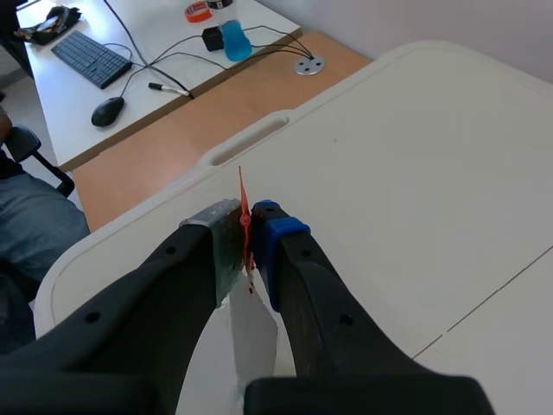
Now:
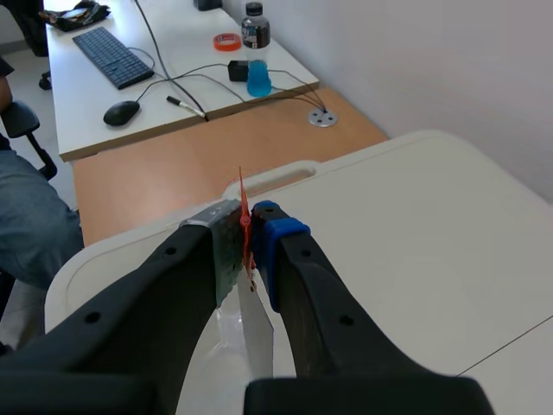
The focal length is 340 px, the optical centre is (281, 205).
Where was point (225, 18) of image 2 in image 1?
out of view
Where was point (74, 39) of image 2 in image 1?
[53, 50]
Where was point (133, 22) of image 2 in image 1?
[104, 18]
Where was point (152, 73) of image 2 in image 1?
[131, 64]
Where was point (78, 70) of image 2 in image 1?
[61, 80]
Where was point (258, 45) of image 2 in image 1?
[224, 4]
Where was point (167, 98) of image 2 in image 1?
[149, 86]
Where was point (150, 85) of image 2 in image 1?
[131, 76]
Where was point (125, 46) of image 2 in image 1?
[100, 43]
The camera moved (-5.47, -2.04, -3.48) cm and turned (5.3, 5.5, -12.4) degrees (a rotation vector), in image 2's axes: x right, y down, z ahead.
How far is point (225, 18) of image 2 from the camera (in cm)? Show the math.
Same point in image 1: out of view, so can't triangulate
Estimated depth ≈ 128.5 cm
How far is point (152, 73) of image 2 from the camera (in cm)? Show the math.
Same point in image 1: (131, 64)
Lens distortion: small
With the camera's turn undone = (131, 64) rotated by (-5.3, -5.5, 12.4) degrees = (128, 62)
Shift in x = 128 − 152 = -24 px
Pixels from centre = 128 − 281 = -153 px
Depth = (focal length × move right − pixels from centre × move ahead) ÷ shift = (340 × (-5.47) − (-153) × (-3.48)) ÷ (-24) = (-1859.8 − 532.44) ÷ (-24) = -2392.24 ÷ (-24) = 99.7 cm
